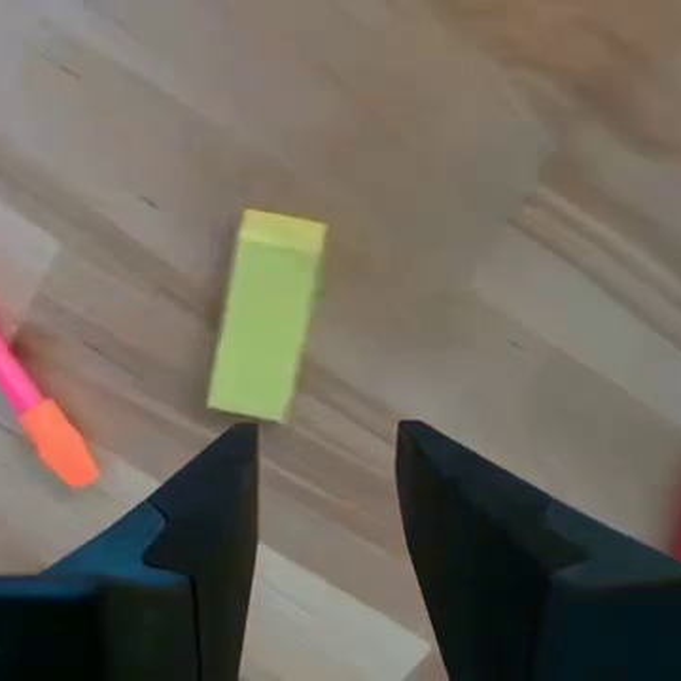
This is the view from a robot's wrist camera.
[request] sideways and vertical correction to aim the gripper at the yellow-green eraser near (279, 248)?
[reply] 1.0 cm to the left, 2.5 cm up
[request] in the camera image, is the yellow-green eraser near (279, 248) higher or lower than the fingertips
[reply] higher
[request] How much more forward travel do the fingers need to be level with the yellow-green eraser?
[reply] 5.0 cm
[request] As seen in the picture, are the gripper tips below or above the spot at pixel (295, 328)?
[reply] below
